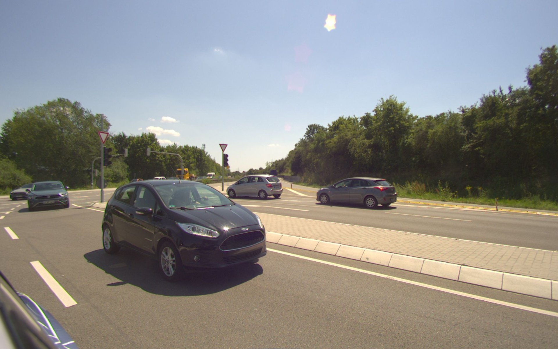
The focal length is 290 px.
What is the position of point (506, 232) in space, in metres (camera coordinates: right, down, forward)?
(6.17, 1.51, 7.70)

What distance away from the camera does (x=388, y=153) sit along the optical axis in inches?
1328

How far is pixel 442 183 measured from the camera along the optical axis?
2608cm

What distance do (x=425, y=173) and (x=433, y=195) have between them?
5.74 m

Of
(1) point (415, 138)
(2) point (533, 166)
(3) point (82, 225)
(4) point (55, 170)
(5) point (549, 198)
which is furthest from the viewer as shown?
(4) point (55, 170)

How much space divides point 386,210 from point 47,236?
11778 millimetres

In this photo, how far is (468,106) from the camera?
2729cm

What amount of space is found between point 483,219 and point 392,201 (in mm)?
3963

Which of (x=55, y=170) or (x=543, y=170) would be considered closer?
(x=543, y=170)

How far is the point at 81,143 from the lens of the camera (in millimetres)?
50318

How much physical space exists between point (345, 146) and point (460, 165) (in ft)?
50.7

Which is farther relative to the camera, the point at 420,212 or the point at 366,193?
the point at 366,193

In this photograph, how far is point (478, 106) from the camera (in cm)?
2587

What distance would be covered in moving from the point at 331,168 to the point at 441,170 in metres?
17.5

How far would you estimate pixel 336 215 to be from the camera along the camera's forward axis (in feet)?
36.5

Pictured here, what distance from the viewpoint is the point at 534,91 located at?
852 inches

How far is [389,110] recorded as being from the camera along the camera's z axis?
110 ft

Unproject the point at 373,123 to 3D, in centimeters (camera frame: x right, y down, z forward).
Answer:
(1132, -562, 3328)

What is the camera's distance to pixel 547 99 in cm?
2070

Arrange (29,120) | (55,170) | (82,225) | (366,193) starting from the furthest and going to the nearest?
(55,170)
(29,120)
(366,193)
(82,225)

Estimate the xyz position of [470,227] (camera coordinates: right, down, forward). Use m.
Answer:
(5.64, 1.51, 8.35)

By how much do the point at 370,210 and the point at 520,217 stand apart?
17.7 ft
